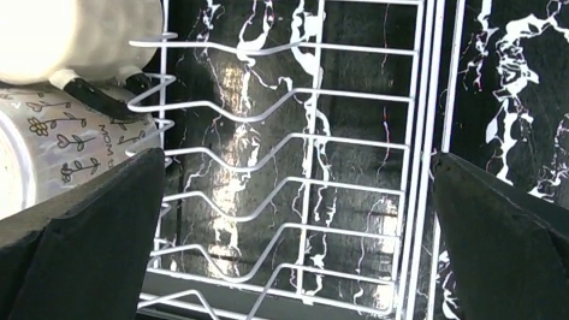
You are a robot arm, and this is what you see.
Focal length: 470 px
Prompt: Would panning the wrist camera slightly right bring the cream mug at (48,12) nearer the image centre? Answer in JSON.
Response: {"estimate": "no"}

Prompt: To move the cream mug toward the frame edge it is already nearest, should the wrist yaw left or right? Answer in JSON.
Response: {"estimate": "right"}

